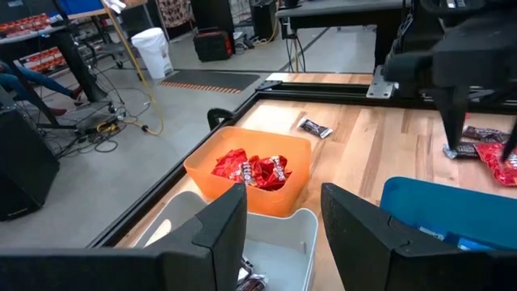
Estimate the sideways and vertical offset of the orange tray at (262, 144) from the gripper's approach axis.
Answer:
0.3 in to the left, 3.9 in down
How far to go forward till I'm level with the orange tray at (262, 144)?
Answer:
13.8 in
